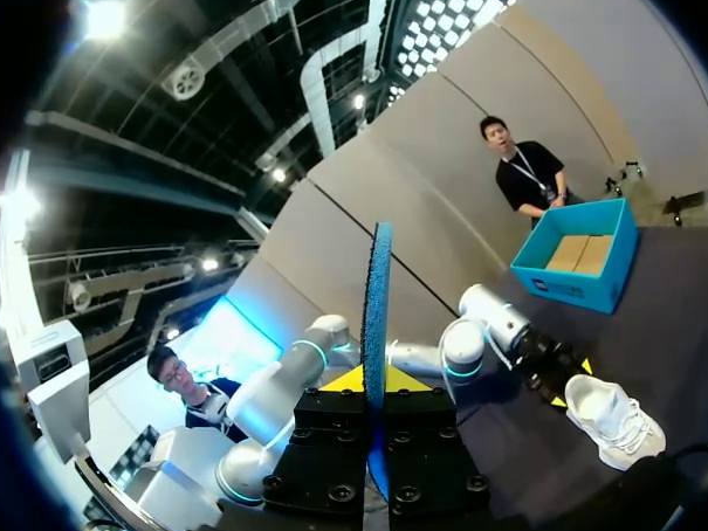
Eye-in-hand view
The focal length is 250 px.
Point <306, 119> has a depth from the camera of 497.1 cm.
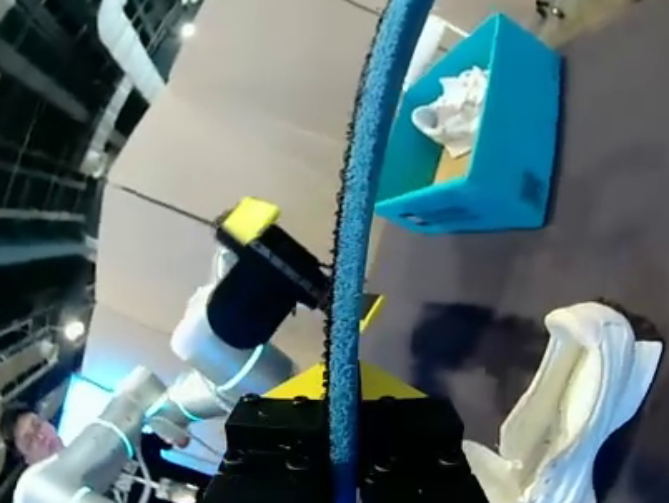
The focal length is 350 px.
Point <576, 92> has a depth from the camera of 38.5 cm.
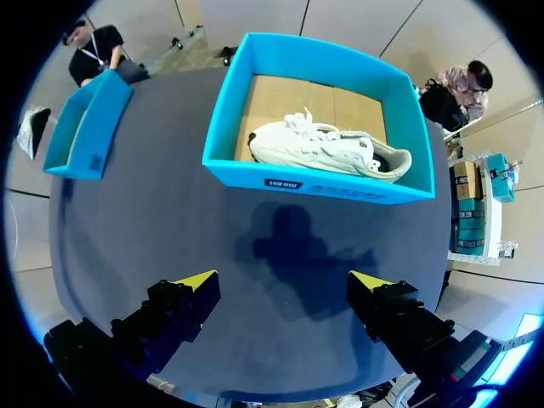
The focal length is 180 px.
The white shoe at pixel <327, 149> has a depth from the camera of 25.1 cm.
